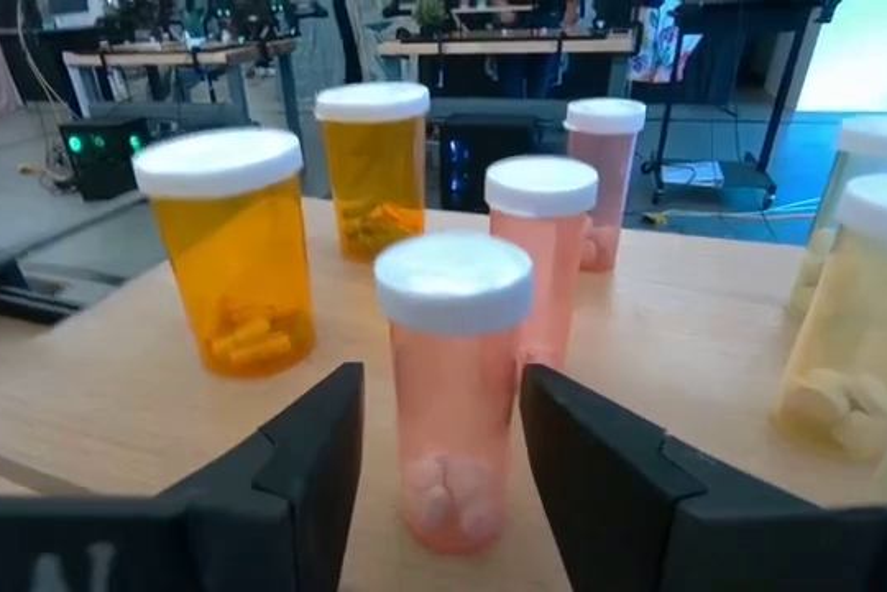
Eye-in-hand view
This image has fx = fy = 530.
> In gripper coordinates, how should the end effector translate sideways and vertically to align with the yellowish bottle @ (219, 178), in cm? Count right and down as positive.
-5.6, -3.6
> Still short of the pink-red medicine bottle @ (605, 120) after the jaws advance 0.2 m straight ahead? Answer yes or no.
No
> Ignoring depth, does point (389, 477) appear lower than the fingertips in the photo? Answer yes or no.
Yes
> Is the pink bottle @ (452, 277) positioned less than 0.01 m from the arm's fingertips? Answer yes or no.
No
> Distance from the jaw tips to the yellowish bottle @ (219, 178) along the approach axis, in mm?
41
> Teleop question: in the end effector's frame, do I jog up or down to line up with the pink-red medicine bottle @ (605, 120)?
up
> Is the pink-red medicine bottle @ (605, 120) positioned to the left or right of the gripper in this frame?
right
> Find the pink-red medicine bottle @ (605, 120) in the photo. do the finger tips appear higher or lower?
Lower
